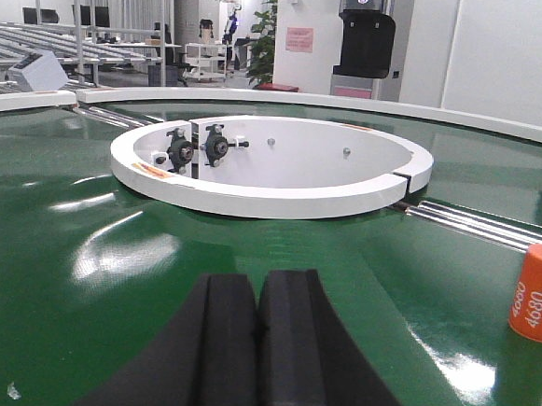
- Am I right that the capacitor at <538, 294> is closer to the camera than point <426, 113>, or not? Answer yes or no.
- yes
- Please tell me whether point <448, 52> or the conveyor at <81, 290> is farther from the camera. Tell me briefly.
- Point <448, 52> is further.
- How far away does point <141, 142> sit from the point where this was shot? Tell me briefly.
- I'd say 87.1 cm.
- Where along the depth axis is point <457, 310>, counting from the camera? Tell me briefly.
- About 44.9 cm from the camera.
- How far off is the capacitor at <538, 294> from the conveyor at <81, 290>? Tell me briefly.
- Straight line: 40.4 cm.
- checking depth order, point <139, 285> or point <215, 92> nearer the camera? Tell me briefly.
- Point <139, 285> sits closer.
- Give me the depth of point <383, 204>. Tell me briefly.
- Maybe 67.5 cm.
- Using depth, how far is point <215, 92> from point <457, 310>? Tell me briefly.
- Around 128.4 cm.
